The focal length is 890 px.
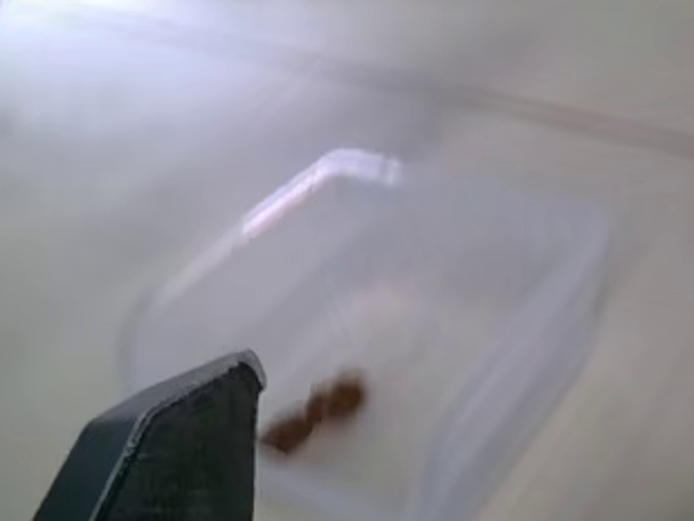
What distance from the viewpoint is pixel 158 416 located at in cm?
8.1

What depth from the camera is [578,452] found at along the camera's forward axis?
21.5cm

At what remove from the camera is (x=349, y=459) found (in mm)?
219

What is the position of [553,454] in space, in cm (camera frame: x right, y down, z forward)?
(5.1, 4.8, 21.5)

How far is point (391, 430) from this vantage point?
226mm

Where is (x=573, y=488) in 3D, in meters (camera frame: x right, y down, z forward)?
(0.054, 0.054, 0.205)

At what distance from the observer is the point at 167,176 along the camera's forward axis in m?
0.364

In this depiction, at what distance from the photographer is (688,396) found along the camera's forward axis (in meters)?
0.228

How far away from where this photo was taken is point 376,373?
0.246 meters

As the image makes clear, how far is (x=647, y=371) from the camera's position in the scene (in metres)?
0.237

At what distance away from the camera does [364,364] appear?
0.819 feet
